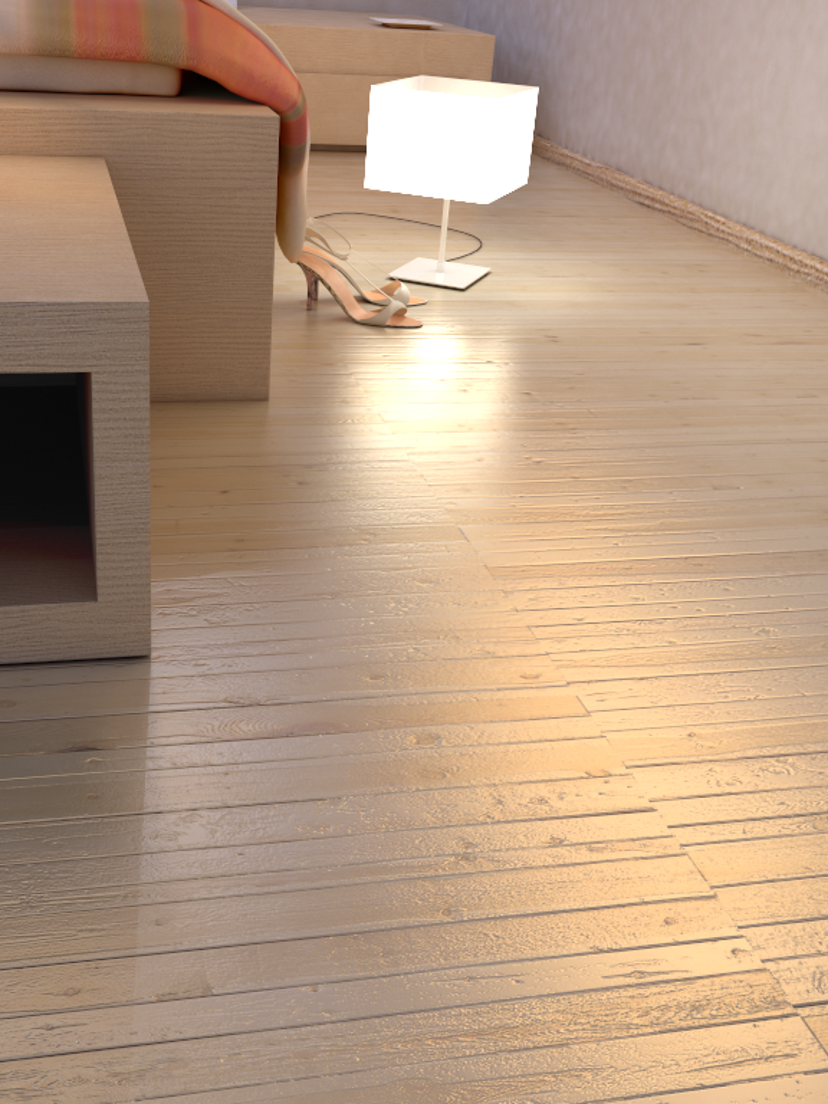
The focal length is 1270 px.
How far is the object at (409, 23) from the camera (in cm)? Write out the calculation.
Edge pixels: (372, 21), (441, 25)
True size ≈ 20.0 cm
Size in the image = sqrt((441 - 372)^2 + (25 - 21)^2) = 69 px
Distance = focal length * true size / size in the image = 1270 * 20.0 / 69 = 368.1 cm
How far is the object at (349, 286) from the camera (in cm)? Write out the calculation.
Edge pixels: (299, 254), (420, 326)
True size ≈ 22.7 cm
Size in the image = sqrt((420 - 299)^2 + (326 - 254)^2) = 141 px
Distance = focal length * true size / size in the image = 1270 * 22.7 / 141 = 204.5 cm
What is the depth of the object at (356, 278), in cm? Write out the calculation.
Edge pixels: (305, 227), (417, 306)
True size ≈ 22.9 cm
Size in the image = sqrt((417 - 305)^2 + (306 - 227)^2) = 137 px
Distance = focal length * true size / size in the image = 1270 * 22.9 / 137 = 212.3 cm
